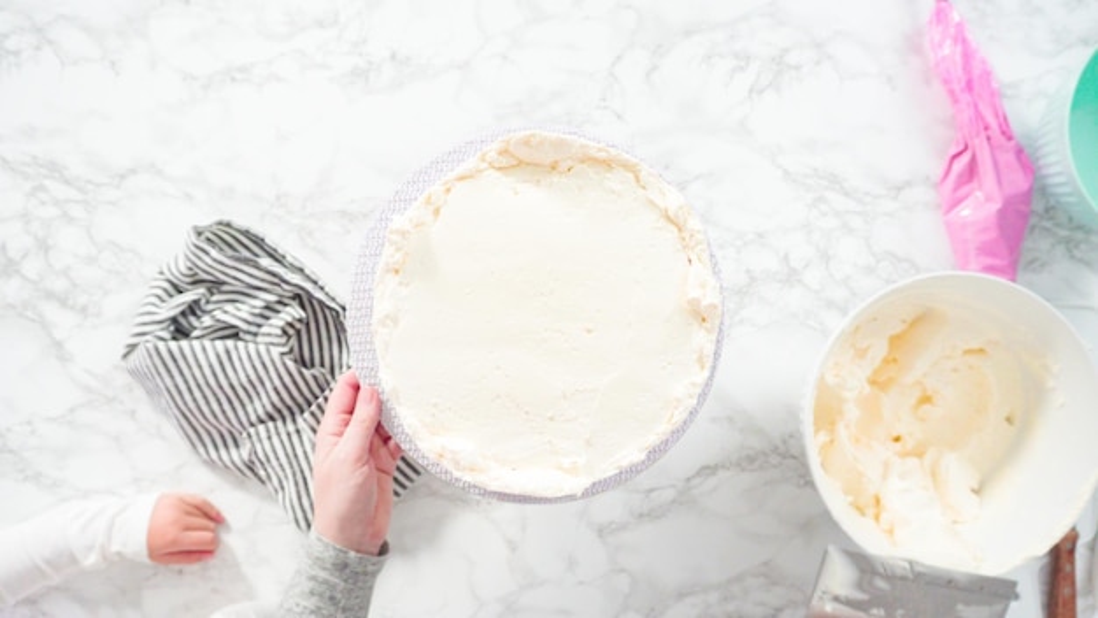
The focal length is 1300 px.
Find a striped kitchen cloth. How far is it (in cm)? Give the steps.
Location: (242, 359)
Edge pixels: (190, 232), (309, 524)
Size in pixels = sqrt((309 - 190)**2 + (524 - 232)**2) = 315 px
Actual size ~ 26.0 cm
Distance = focal length * actual size / size in pixels = 1300 * 26.0 / 315 = 107.3 cm
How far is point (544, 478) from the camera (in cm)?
90.7
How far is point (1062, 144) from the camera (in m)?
1.071
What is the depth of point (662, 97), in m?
1.122
